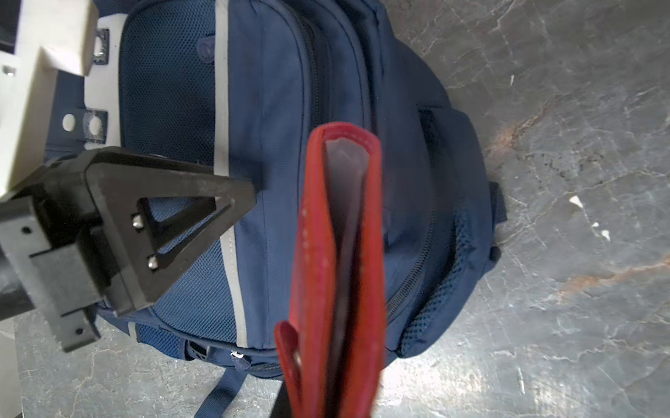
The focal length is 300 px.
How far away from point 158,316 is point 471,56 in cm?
30.6

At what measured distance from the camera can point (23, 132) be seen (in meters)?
0.110

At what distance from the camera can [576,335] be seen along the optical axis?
0.205 metres

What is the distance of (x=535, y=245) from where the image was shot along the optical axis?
0.694 ft

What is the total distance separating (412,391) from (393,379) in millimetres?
16

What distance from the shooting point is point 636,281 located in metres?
0.192

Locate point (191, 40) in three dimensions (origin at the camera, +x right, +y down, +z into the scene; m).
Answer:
(-0.095, -0.104, 0.194)

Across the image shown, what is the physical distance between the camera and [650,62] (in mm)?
185

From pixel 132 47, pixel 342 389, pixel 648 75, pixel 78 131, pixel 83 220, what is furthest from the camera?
pixel 78 131

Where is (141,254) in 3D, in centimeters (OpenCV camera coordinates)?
(-8.9, 1.9, 13.4)

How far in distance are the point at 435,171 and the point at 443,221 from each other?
0.027 m

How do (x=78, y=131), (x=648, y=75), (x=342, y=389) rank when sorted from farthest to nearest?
1. (x=78, y=131)
2. (x=648, y=75)
3. (x=342, y=389)

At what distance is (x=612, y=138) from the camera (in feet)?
0.633

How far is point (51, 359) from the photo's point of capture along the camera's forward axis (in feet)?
1.619

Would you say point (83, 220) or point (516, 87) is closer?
point (83, 220)

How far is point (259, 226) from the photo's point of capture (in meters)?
0.201

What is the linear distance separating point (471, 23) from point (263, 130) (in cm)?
16.5

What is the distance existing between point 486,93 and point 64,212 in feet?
0.825

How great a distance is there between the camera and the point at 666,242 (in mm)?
186

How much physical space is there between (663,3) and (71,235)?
32.2 cm

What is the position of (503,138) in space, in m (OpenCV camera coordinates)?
(0.116, -0.046, 0.215)

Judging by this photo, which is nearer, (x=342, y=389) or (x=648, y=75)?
(x=342, y=389)

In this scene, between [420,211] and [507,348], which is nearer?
[420,211]
